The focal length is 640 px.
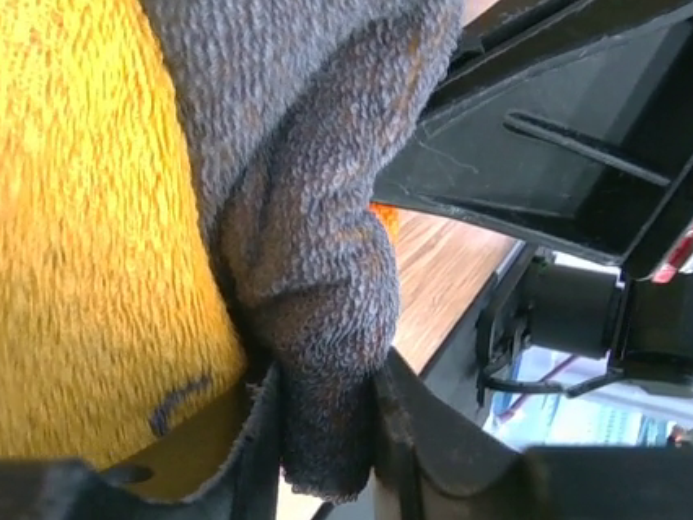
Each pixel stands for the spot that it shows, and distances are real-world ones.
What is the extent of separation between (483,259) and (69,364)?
313mm

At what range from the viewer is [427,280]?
0.945ft

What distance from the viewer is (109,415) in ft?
0.323

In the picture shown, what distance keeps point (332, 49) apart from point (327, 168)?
19 millimetres

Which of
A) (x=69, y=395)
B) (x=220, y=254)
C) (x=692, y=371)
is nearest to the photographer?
(x=69, y=395)

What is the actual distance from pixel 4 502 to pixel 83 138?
0.063 m

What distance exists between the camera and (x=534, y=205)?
0.155 metres

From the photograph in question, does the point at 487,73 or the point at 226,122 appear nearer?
the point at 226,122

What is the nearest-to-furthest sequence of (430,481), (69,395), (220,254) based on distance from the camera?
(430,481) < (69,395) < (220,254)

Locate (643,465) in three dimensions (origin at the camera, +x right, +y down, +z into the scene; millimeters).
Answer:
(16, 11, 34)

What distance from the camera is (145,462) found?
3.03 inches

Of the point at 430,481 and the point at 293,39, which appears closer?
the point at 430,481

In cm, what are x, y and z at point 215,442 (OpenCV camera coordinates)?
(-1.8, 2.4, 8.5)

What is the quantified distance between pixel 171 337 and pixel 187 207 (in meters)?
0.021

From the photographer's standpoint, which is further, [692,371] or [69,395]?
[692,371]

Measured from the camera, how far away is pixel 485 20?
5.65 inches

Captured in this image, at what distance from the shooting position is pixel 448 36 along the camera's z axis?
4.25 inches

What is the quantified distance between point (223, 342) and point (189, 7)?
0.054 meters

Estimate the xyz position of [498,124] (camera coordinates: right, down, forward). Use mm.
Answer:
(32, -29, 135)

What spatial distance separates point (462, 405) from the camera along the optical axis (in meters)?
0.382

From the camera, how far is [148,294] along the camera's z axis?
0.324 feet

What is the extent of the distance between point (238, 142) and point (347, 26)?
2.5 centimetres

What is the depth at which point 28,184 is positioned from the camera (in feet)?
0.269
